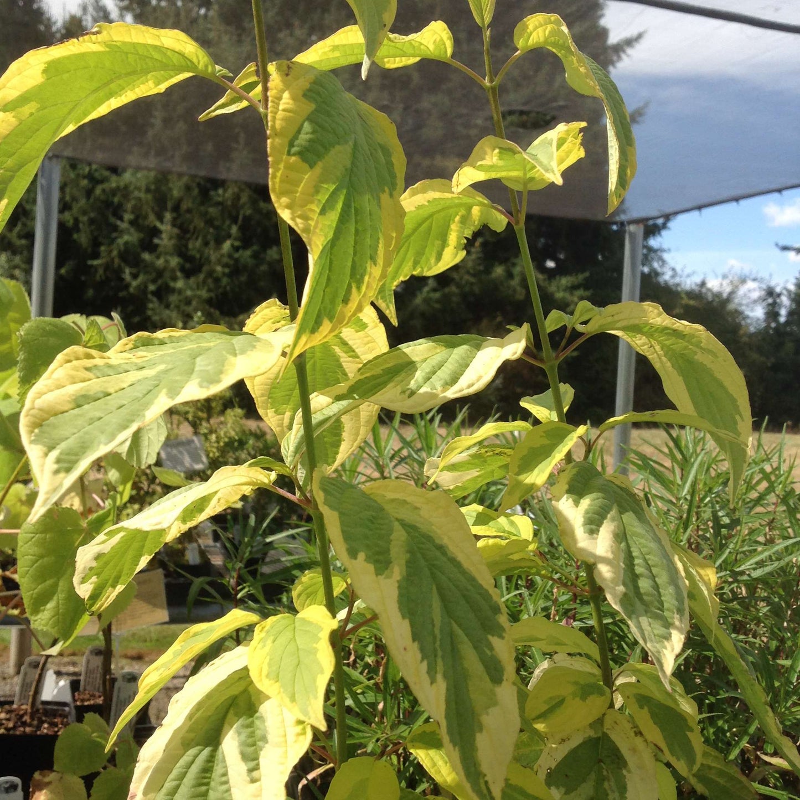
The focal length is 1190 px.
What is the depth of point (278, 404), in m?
0.561
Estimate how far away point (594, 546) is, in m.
0.490
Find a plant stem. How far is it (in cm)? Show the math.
Location: (521, 242)
Edge pixels: (483, 34), (560, 421)
Span in the image = √((560 − 483)² + (421 − 34)²) = 395 px
Actual span ≈ 18.5 cm
Depth = focal length × actual span ÷ span in the image = 1190 × 18.5 ÷ 395 = 55.7 cm
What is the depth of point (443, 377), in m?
0.504
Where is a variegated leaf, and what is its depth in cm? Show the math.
Location: (334, 192)
Edge pixels: (319, 70), (345, 325)
Span in the image = √((345 − 319)² + (325 − 70)²) = 256 px
Actual span ≈ 9.6 cm
Depth = focal length × actual span ÷ span in the image = 1190 × 9.6 ÷ 256 = 44.6 cm
